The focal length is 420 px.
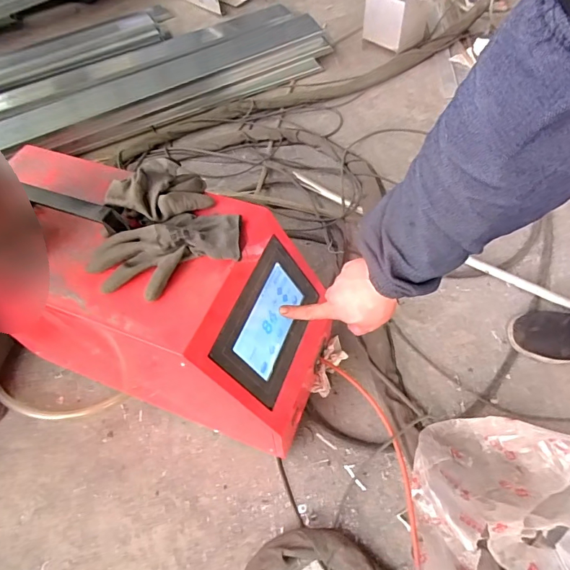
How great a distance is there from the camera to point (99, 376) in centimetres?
85.5

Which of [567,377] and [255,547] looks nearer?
[255,547]

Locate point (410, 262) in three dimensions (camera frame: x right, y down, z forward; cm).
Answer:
(13.1, -2.3, 43.5)

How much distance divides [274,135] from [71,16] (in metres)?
1.248

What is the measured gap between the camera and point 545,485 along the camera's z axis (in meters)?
0.681

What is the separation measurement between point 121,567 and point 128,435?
21.0cm

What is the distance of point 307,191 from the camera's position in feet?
3.568

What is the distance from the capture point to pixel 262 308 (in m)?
0.597

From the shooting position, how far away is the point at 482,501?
0.657m

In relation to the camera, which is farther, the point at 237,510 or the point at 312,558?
the point at 237,510

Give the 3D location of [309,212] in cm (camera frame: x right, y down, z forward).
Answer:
(6.1, -18.2, 105.0)

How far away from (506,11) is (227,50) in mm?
1007

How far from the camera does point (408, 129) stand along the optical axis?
122.4 centimetres

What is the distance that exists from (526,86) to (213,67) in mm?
1201

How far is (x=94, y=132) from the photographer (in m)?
1.229

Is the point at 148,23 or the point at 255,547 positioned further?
the point at 148,23

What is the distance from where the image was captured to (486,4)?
1.417m

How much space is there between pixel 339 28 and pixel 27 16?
4.177 feet

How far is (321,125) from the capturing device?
124.3 centimetres

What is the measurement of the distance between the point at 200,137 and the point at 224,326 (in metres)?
0.887

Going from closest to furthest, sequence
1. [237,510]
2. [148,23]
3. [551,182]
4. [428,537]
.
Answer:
[551,182] → [428,537] → [237,510] → [148,23]

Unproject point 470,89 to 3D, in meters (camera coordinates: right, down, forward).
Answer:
(0.136, -0.144, 0.307)

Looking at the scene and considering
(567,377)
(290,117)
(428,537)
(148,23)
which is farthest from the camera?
(148,23)
